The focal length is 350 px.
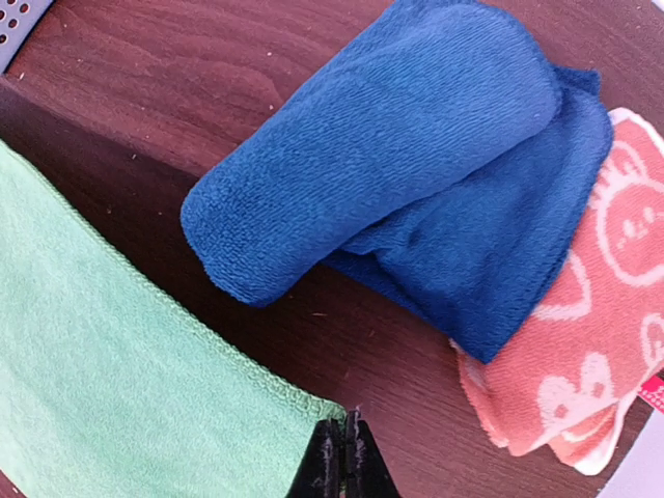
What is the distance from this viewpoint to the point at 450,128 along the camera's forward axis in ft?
0.345

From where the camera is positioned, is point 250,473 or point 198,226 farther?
point 250,473

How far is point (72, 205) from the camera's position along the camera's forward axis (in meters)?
0.168

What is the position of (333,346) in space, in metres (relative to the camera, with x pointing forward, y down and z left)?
(0.159, 0.046, 0.002)

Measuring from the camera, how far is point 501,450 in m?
0.153

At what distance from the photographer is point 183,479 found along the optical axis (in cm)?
14.7

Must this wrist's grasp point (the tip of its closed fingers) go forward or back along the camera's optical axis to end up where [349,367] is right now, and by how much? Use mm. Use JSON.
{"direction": "forward", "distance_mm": 66}

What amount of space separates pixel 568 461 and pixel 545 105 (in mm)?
183

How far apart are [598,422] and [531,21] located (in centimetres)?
23.2

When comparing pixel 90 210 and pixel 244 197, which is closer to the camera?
pixel 244 197

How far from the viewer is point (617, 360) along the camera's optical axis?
11.0 cm

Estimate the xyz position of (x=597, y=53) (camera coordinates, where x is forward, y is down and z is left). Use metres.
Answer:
(0.151, -0.118, -0.158)

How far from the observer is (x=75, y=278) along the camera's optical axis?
15.3 cm

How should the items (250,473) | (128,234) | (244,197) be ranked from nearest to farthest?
(244,197)
(250,473)
(128,234)

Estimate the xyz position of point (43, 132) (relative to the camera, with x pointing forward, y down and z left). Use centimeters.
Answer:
(17.1, -7.7, 19.9)

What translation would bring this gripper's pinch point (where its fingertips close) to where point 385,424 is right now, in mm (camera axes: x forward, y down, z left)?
(65, 33, -22)

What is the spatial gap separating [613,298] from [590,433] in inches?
3.50

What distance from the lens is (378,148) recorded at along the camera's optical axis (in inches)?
4.14

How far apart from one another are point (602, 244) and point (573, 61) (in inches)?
4.48

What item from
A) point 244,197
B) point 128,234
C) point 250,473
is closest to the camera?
point 244,197

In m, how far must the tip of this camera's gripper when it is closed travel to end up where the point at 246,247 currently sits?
0.062

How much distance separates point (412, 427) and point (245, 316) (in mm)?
99

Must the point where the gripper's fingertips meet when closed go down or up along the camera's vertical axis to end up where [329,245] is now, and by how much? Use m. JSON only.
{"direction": "up", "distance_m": 0.055}

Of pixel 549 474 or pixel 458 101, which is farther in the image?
pixel 549 474

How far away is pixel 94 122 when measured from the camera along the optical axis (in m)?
0.168

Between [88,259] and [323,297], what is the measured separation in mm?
123

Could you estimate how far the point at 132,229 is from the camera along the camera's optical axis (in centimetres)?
16.5
